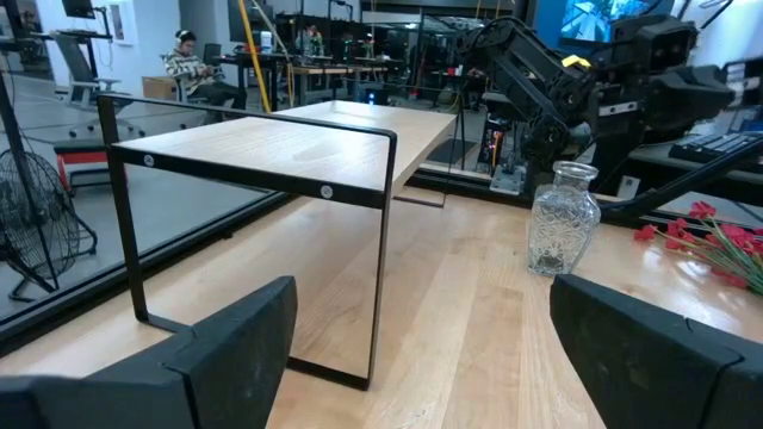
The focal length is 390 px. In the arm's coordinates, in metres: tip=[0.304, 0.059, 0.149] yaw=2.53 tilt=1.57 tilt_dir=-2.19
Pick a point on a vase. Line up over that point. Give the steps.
Vase: at (565, 207)
Spot straight below the gripper: below the image
Gap right in the image ≈ 0.181 m
Gap up in the image ≈ 0.275 m
Image right, in the arm's axes = (cos(yaw), sin(yaw)) = (cos(2.53), sin(2.53)) = (-0.819, 0.574)
Image up, in the arm's axes = (-sin(yaw), cos(yaw)) = (-0.574, -0.819)
Move = gap right · image right + gap up · image up = 0.181 · (-0.819, 0.574) + 0.275 · (-0.574, -0.819) = (-0.306, -0.121) m
Goal = tip + move = (0.304, 0.059) + (-0.306, -0.121) = (-0.002, -0.062) m
Distance to move = √((-0.306)² + (-0.121)²) = 0.329 m
Lined up to begin with (within 0.02 m)? 0.329 ≥ 0.02, so no
